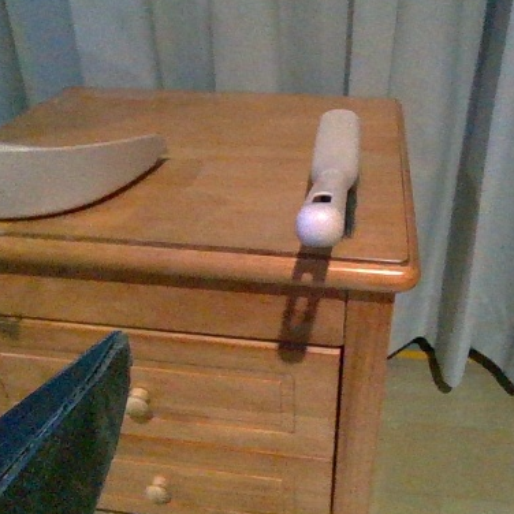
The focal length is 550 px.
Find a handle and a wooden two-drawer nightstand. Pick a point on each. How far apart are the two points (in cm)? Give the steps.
Handle: at (159, 491), depth: about 60.1 cm
Wooden two-drawer nightstand: at (256, 330), depth: about 45.4 cm
Difference across the image: about 24.0 cm
Depth difference = 60.1 - 45.4 = 14.7 cm
Straight-line distance = sqrt(difference across the image^2 + depth difference^2) = sqrt(24.0^2 + 14.7^2) = 28.1 cm
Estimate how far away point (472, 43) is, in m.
0.714
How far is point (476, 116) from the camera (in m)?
0.750
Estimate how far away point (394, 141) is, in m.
0.566
